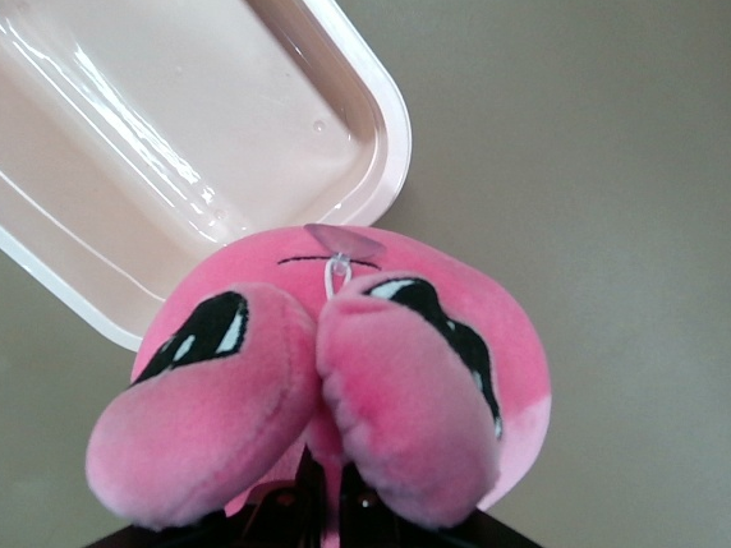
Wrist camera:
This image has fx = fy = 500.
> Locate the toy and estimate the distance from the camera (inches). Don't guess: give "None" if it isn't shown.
[385, 372], 4.0in
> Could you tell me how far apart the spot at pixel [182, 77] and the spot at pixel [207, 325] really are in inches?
13.5in
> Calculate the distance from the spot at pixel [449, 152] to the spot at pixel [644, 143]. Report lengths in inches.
6.6in
